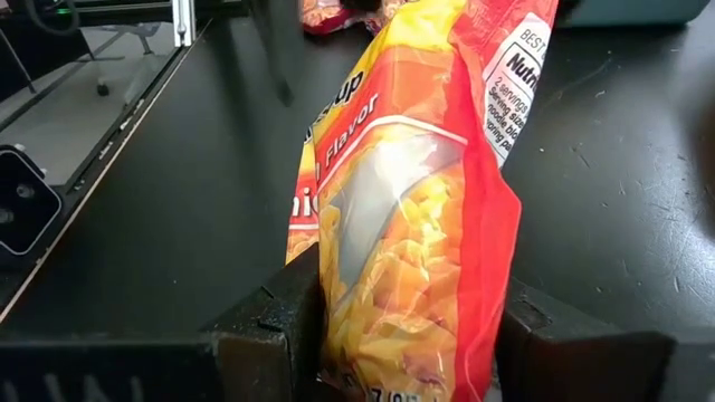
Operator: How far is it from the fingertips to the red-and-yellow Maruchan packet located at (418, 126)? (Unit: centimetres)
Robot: 4.7
